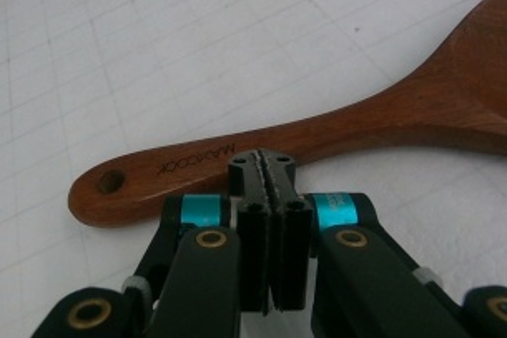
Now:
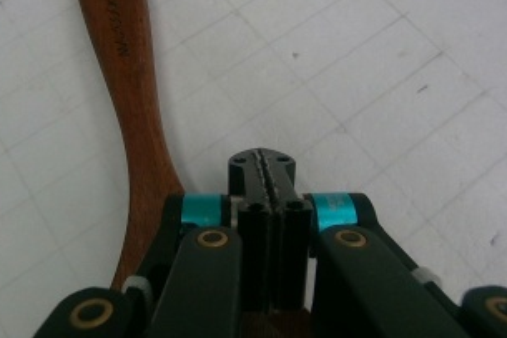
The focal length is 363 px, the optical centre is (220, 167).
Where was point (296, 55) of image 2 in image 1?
[358, 29]
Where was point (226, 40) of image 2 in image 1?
[296, 19]
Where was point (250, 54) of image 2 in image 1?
[315, 28]
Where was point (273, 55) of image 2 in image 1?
[336, 29]
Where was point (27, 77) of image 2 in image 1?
[138, 46]
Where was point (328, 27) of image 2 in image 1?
[393, 7]
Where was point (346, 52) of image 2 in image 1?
[408, 26]
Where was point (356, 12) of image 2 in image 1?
out of view
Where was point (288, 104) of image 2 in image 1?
[343, 65]
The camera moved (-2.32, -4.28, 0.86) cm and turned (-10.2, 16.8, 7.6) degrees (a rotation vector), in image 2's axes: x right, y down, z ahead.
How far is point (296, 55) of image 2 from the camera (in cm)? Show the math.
Match in image 1: (358, 29)
Lens distortion: small
With the camera's turn undone = (358, 29) rotated by (10.2, -16.8, -7.6) degrees = (229, -51)
Parallax in y = -51 - 55 = -106 px
Pixels from centre = -51 - 167 = -218 px
Depth = (focal length · move down - pixels from centre · move ahead) / parallax = (363 · (-4.28) - (-218) · 0.86) / (-106) = (-1553.64 - (-187.48)) / (-106) = -1366.16 / (-106) = 12.9 cm
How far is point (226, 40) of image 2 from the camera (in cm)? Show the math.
Match in image 1: (296, 19)
Lens distortion: small
With the camera's turn undone = (296, 19) rotated by (10.2, -16.8, -7.6) degrees = (164, -64)
Parallax in y = -64 - 40 = -104 px
Pixels from centre = -64 - 167 = -231 px
Depth = (focal length · move down - pixels from centre · move ahead) / parallax = (363 · (-4.28) - (-231) · 0.86) / (-104) = (-1553.64 - (-198.66)) / (-104) = -1354.98 / (-104) = 13.0 cm
